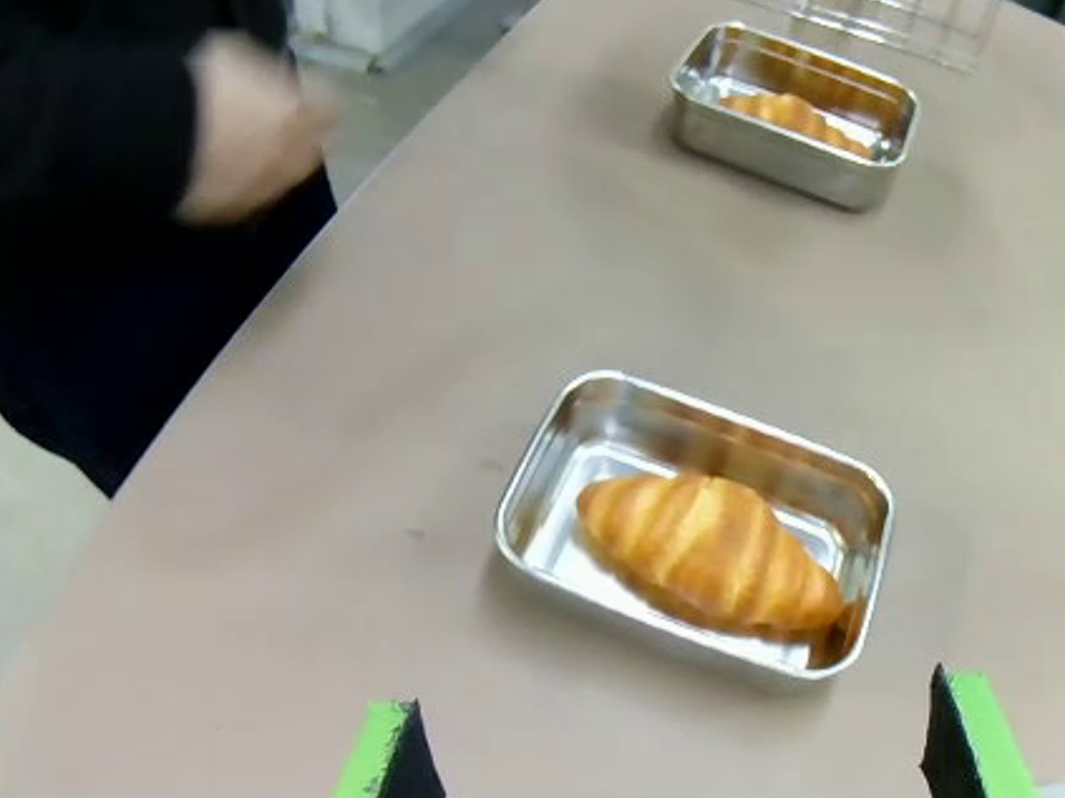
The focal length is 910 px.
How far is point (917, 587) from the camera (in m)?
0.503
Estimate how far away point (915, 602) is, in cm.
49.7
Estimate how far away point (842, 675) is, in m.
0.466
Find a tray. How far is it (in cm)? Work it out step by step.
Location: (613, 426)
Endpoints: (521, 462), (875, 593)
Span in the image = √((875 - 521)² + (593 - 462)²) = 377 px
Actual span ≈ 19.3 cm
Depth = focal length · actual span / span in the image = 910 · 19.3 / 377 = 46.6 cm
